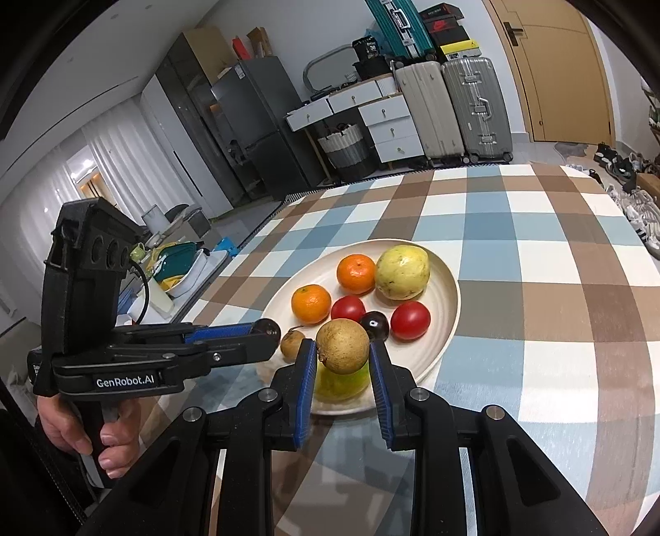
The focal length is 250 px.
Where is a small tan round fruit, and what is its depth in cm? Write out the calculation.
Location: (342, 341)
Endpoints: (342, 318), (342, 374)
Size in pixels = 374 - 318 = 56 px
Real size: about 2.9 cm
Depth = focal length * real size / size in pixels = 250 * 2.9 / 56 = 12.9 cm
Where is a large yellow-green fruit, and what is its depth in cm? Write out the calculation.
Location: (402, 269)
Endpoints: (375, 272), (429, 272)
Size in pixels = 429 - 375 = 54 px
Real size: about 4.9 cm
Depth = focal length * real size / size in pixels = 250 * 4.9 / 54 = 22.7 cm
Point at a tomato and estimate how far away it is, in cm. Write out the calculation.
Location: (411, 319)
Endpoints: (390, 320), (430, 320)
Size in pixels = 430 - 390 = 40 px
Real size: about 3.3 cm
Depth = focal length * real size / size in pixels = 250 * 3.3 / 40 = 20.6 cm
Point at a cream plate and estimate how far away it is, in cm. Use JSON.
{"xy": [420, 354], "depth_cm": 19.5}
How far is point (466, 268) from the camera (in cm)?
24.7
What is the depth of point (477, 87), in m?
1.236
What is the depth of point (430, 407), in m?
0.071
